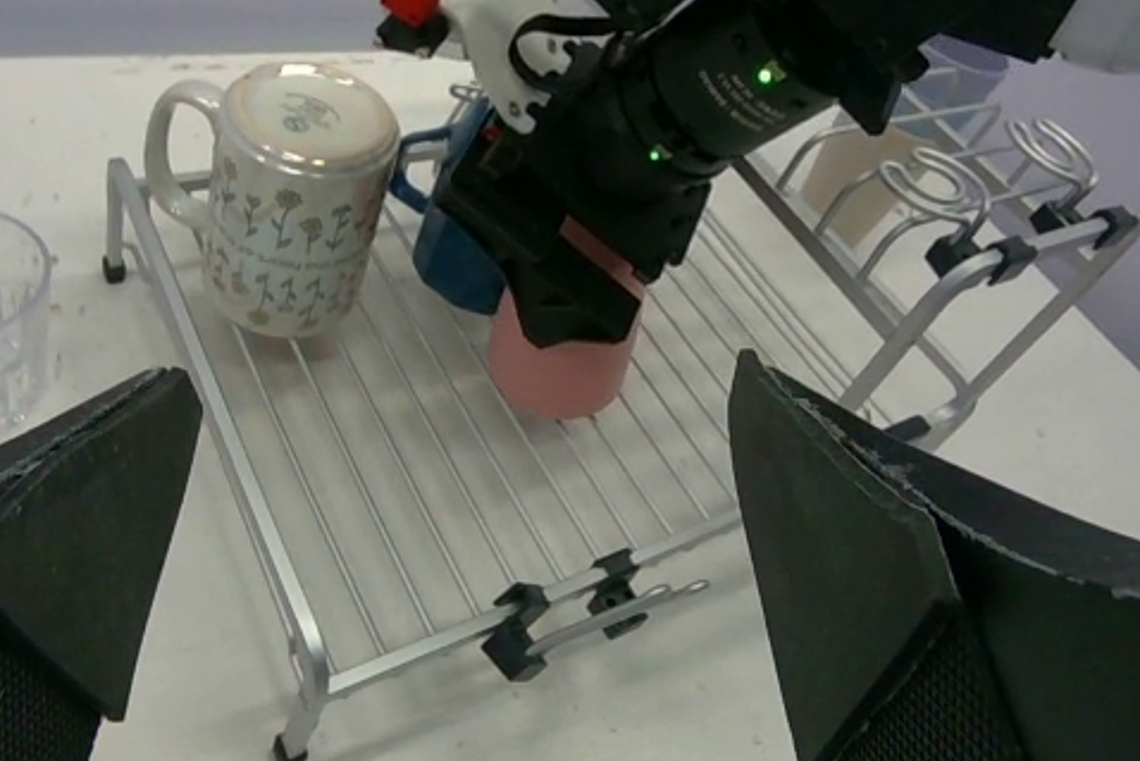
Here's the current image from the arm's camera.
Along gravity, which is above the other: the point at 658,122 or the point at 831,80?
The point at 831,80
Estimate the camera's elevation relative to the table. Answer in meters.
0.437 metres
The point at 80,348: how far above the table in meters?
0.000 metres
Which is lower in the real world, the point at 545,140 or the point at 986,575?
The point at 545,140
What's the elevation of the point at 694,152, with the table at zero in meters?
0.261 metres
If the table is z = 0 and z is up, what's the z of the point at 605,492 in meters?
0.000 metres
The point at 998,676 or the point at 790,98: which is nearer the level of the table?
The point at 790,98
